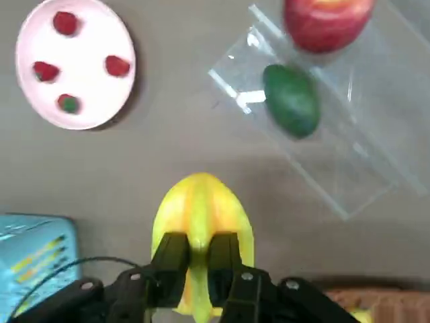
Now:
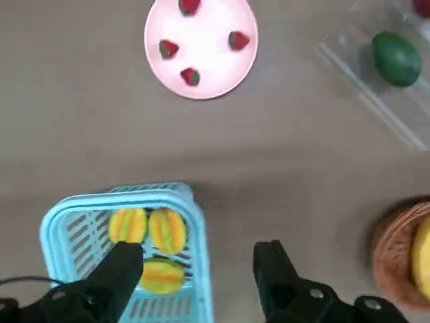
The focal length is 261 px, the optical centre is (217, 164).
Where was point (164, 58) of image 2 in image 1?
[40, 80]
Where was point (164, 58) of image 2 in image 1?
[39, 80]
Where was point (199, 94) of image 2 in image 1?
[75, 124]
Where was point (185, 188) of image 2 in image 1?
[55, 227]
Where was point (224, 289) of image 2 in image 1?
out of view
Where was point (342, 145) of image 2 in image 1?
[245, 199]
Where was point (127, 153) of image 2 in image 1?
[8, 180]
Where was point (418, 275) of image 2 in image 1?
out of view
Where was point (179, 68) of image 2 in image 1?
[55, 93]
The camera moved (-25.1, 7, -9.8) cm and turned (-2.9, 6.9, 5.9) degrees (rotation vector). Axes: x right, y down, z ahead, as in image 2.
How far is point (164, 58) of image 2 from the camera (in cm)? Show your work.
Same point in image 1: (40, 80)
Lens distortion: small
Without the rotation = (40, 80) rotated by (2.9, -6.9, -5.9) degrees = (-24, 79)
Shift in x = -24 − 164 = -188 px
Pixels from centre = -24 − 217 = -241 px
Depth = (focal length × move right − pixels from centre × move ahead) / shift = (261 × (-25.1) − (-241) × (-9.8)) / (-188) = (-6551.1 − 2361.8) / (-188) = -8912.9 / (-188) = 47.4 cm
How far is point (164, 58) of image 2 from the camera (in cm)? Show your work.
Same point in image 1: (39, 80)
Lens distortion: small
Without the rotation = (39, 80) rotated by (2.9, -6.9, -5.9) degrees = (-25, 79)
Shift in x = -25 − 164 = -189 px
Pixels from centre = -25 − 217 = -242 px
Depth = (focal length × move right − pixels from centre × move ahead) / shift = (261 × (-25.1) − (-242) × (-9.8)) / (-189) = (-6551.1 − 2371.6) / (-189) = -8922.7 / (-189) = 47.2 cm
